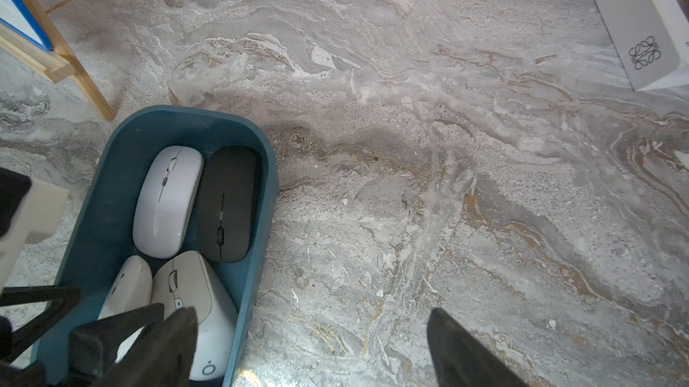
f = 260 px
What distance separates the teal storage box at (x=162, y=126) from the camera?
A: 263 mm
B: 1108 mm
C: 540 mm
A
What distance separates the dark grey mouse at (x=227, y=193) from the camera?
A: 558 mm
B: 256 mm
C: 117 mm
B
What distance separates the white mouse at (x=172, y=178) from the camera?
A: 531 mm
B: 267 mm
C: 134 mm
B
